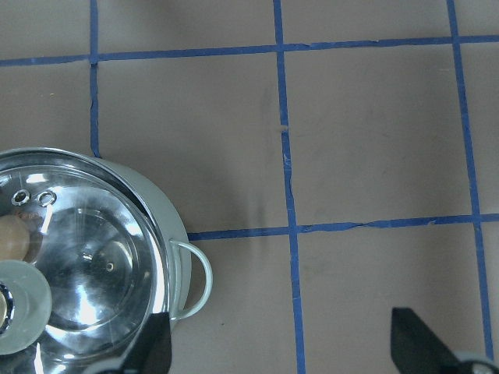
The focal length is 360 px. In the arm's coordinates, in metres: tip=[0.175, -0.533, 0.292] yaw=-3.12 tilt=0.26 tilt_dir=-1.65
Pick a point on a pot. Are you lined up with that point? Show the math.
Pot: at (96, 251)
Spot straight below the gripper: (256, 268)
Offset right in the picture ≈ -0.183 m
Offset up in the picture ≈ 0.026 m
Picture right, in the arm's axes = (cos(yaw), sin(yaw)) = (cos(-3.12), sin(-3.12)) = (-1.000, -0.022)
Picture up, in the arm's axes = (-sin(yaw), cos(yaw)) = (0.022, -1.000)
Move = offset right × picture right + offset up × picture up = -0.183 × (-1.000, -0.022) + 0.026 × (0.022, -1.000) = (0.184, -0.022) m
Target = tip + move = (0.175, -0.533) + (0.184, -0.022) = (0.359, -0.555) m
Length of the move = √(0.184² + (-0.022)²) = 0.185 m
Lined up (within 0.02 m)? 0.185 ≥ 0.02, so no
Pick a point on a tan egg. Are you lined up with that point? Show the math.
Tan egg: at (14, 234)
Spot straight below the gripper: (256, 268)
Offset right in the picture ≈ -0.260 m
Offset up in the picture ≈ 0.047 m
Picture right, in the arm's axes = (cos(yaw), sin(yaw)) = (cos(-3.12), sin(-3.12)) = (-1.000, -0.022)
Picture up, in the arm's axes = (-sin(yaw), cos(yaw)) = (0.022, -1.000)
Move = offset right × picture right + offset up × picture up = -0.260 × (-1.000, -0.022) + 0.047 × (0.022, -1.000) = (0.261, -0.041) m
Target = tip + move = (0.175, -0.533) + (0.261, -0.041) = (0.436, -0.574) m
Length of the move = √(0.261² + (-0.041)²) = 0.264 m
Lined up (within 0.02 m)? 0.264 ≥ 0.02, so no
